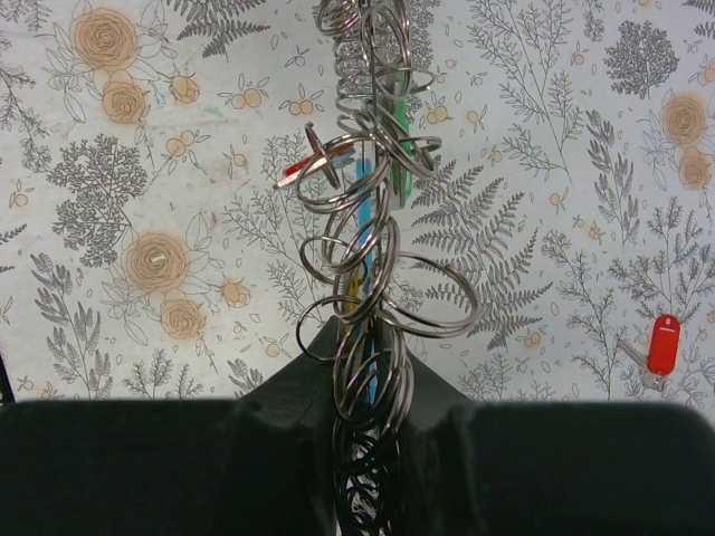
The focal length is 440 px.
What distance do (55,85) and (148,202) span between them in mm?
93

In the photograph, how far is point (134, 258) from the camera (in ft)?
0.95

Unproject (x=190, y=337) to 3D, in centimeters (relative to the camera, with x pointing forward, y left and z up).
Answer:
(29.6, 11.6, -4.4)

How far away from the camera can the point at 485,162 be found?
321 millimetres

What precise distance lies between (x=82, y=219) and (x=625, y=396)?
1.380 ft

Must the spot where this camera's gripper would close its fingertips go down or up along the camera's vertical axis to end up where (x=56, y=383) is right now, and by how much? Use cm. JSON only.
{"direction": "down", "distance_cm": 5.4}

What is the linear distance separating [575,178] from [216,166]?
26.5 cm

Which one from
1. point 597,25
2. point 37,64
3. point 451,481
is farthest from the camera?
point 597,25

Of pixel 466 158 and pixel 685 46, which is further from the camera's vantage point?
pixel 685 46

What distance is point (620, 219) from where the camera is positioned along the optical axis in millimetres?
339

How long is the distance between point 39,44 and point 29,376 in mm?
214

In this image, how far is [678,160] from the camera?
344 mm

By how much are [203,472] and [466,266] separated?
0.999 feet

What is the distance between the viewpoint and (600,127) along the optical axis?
33.3 cm

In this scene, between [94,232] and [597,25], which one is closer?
[94,232]

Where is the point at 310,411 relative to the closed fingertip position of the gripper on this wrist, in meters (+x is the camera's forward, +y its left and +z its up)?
(-0.078, 0.008, -0.004)

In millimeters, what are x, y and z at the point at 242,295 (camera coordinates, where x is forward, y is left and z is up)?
(300, 81, -15)

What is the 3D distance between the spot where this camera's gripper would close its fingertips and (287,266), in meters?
0.16

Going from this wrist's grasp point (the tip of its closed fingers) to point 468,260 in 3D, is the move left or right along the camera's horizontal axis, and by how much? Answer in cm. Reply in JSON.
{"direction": "right", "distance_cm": 8.0}

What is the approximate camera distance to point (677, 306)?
1.148 feet

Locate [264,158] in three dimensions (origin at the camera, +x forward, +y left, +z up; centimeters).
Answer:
(29.8, 6.6, 7.9)

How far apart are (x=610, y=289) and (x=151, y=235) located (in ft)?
1.12

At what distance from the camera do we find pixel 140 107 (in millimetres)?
285

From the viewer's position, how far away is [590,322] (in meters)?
0.34

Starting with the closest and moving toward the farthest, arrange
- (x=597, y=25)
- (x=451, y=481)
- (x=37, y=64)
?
(x=451, y=481)
(x=37, y=64)
(x=597, y=25)

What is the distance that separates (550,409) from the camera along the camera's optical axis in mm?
34
